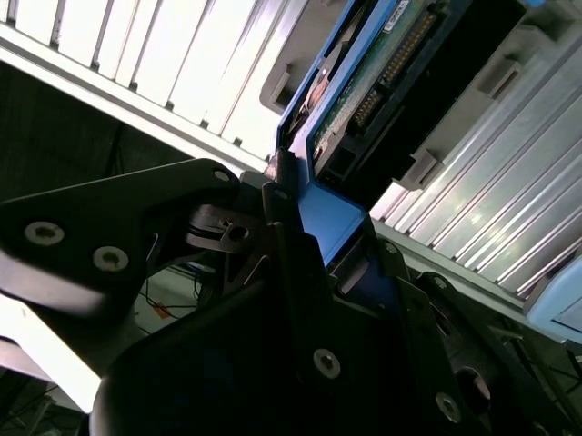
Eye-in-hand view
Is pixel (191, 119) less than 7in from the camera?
no

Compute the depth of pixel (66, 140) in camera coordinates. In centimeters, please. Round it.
125cm

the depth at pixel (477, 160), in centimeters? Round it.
40cm

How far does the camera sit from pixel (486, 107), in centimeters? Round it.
37cm

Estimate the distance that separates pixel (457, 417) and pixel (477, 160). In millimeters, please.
391mm

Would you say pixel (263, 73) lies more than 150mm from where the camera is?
yes

